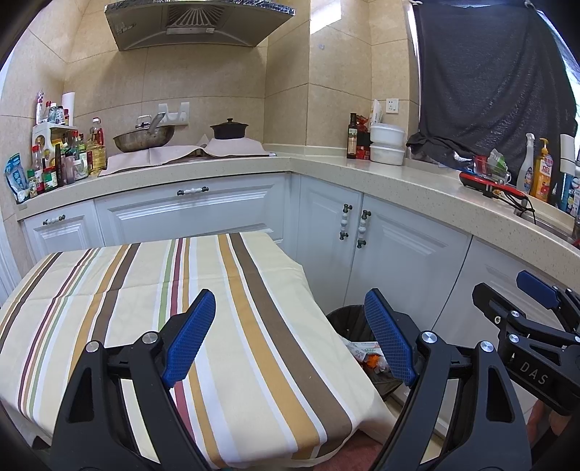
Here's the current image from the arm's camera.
Depth estimate for the spot at (310, 227), please. In millimeters, please.
897 millimetres
How far would I have to move to get from the spot at (265, 165) to the spot at (403, 234) in a straight line (millimeters)?
570 millimetres
If I drew a straight line from the spot at (310, 227) to the spot at (278, 301), how long would it be (millimeters)?
569 millimetres
How far is it from the spot at (195, 284) over to the spot at (284, 51) (millimeters)?
1294 millimetres
Who's farther from the camera here, the spot at (195, 284) or the spot at (236, 88)?
The spot at (236, 88)
How far is the spot at (265, 165) from where the picture was taken (millimeters)?
847 millimetres
